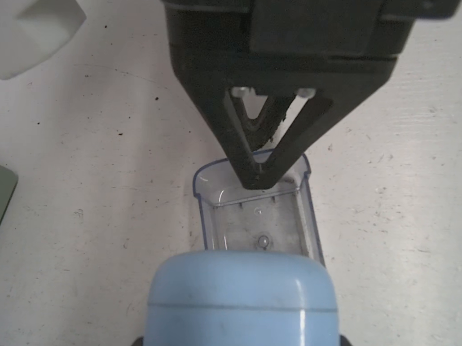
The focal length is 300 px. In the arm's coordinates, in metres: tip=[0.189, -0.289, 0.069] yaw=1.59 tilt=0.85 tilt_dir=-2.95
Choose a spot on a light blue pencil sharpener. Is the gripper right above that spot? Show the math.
Light blue pencil sharpener: pixel (238, 293)
Spot straight below the gripper: (224, 342)
Offset right in the image ≈ 0.008 m
Offset up in the image ≈ 0.014 m
Image right, in the arm's axes = (cos(yaw), sin(yaw)) = (cos(1.59), sin(1.59)) = (-0.019, 1.000)
Image up, in the arm's axes = (-sin(yaw), cos(yaw)) = (-1.000, -0.019)
Move = offset right * image right + offset up * image up = 0.008 * (-0.019, 1.000) + 0.014 * (-1.000, -0.019) = (-0.014, 0.008) m
New position = tip + move = (0.189, -0.289) + (-0.014, 0.008) = (0.175, -0.281) m
Length of the move = sqrt((-0.014)^2 + 0.008^2) = 0.016 m
Lined up (within 0.02 m)? 0.016 < 0.02, so yes
